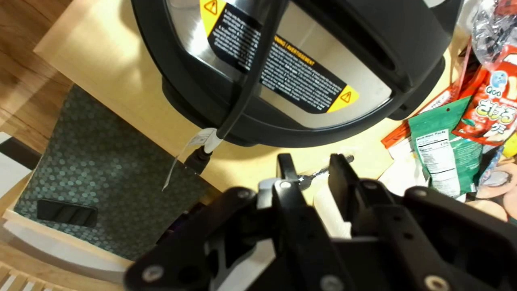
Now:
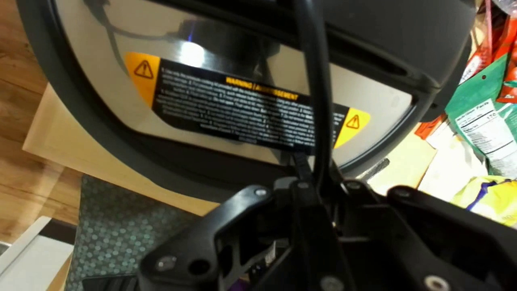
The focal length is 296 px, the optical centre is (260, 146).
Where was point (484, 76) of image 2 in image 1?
[448, 109]
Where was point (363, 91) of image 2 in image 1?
[359, 75]
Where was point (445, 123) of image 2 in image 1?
[407, 139]
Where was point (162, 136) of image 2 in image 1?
[205, 62]
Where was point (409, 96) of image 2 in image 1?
[390, 90]
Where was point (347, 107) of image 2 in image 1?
[345, 83]
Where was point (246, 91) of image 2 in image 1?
[279, 47]
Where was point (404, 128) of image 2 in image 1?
[379, 114]
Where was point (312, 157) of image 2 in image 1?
[309, 114]
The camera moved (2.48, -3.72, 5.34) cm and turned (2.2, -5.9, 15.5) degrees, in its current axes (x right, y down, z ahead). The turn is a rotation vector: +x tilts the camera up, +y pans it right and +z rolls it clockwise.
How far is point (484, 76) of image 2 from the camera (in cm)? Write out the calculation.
In image 1: (448, 109)
Lens distortion: small
Corrected for the turn = (448, 109) rotated by (-2.2, 5.9, -15.5) degrees = (475, 62)
Parallax in y = 62 - 76 = -14 px
Pixels from centre = 62 - 146 = -84 px
Depth = (focal length * move down - pixels from centre * move ahead) / parallax = (296 * (-3.72) - (-84) * 5.34) / (-14) = (-1101.12 - (-448.56)) / (-14) = -652.56 / (-14) = 46.6 cm
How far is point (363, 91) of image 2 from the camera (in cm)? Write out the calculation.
In image 1: (359, 75)
Lens distortion: small
Corrected for the turn = (359, 75) rotated by (-2.2, 5.9, -15.5) degrees = (371, 56)
Parallax in y = 56 - 91 = -35 px
Pixels from centre = 56 - 146 = -90 px
Depth = (focal length * move down - pixels from centre * move ahead) / parallax = (296 * (-3.72) - (-90) * 5.34) / (-35) = (-1101.12 - (-480.6)) / (-35) = -620.52 / (-35) = 17.7 cm
